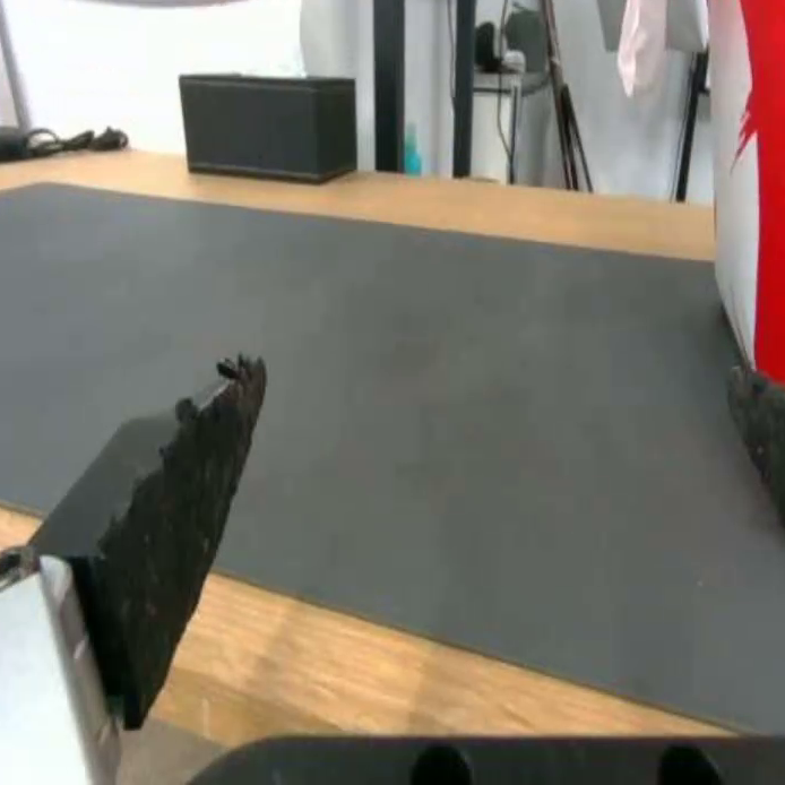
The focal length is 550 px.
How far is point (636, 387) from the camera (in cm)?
34.4
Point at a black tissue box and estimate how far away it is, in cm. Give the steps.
Location: (256, 127)
Edge pixels: (183, 125), (356, 131)
Span in pixels = sqrt((356 - 183)^2 + (131 - 125)^2) = 173 px
Actual span ≈ 23.1 cm
Distance = focal length * actual span / span in pixels = 550 * 23.1 / 173 = 73.4 cm
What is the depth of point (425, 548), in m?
0.23
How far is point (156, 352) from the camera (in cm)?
35.9
